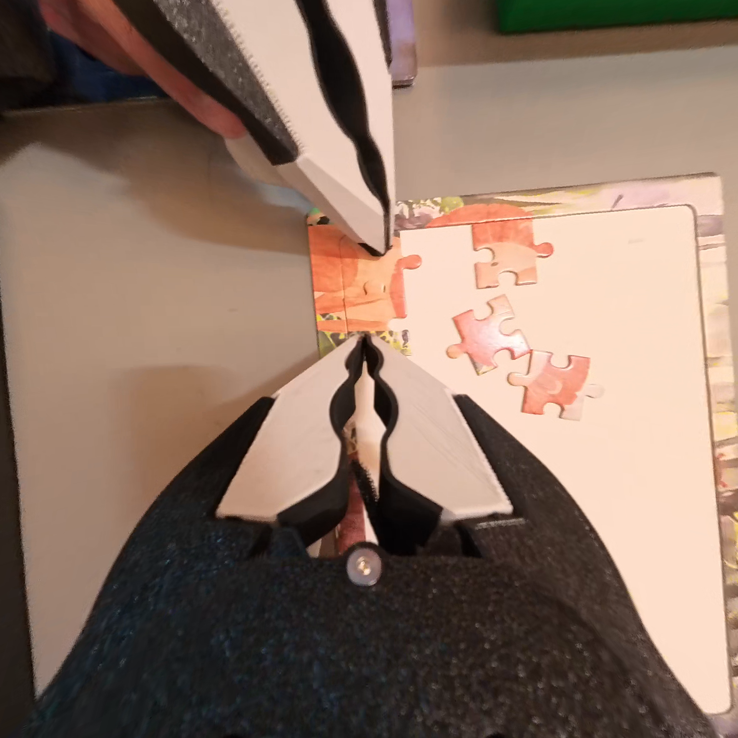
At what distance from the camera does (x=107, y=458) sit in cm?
16.2

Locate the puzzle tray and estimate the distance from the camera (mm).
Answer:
[710, 279], 164 mm

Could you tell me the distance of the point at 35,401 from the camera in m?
0.162

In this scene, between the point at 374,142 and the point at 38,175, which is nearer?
the point at 374,142

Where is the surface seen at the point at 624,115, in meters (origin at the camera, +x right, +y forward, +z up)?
(0.134, 0.163, 0.133)

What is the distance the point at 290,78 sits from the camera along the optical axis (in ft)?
0.295

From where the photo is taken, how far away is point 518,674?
41 mm

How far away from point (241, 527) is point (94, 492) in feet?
0.524

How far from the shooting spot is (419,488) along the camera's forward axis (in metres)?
0.068

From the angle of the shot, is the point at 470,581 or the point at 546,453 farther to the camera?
the point at 546,453

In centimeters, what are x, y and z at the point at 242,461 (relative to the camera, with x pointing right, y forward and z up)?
(-3.0, 7.4, -2.2)

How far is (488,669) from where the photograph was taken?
0.041 meters

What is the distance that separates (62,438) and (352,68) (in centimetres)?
21.6

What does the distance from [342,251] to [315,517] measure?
133 millimetres

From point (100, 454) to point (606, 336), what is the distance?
274mm

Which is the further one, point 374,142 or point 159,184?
point 159,184

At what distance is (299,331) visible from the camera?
163mm

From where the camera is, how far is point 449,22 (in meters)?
0.162
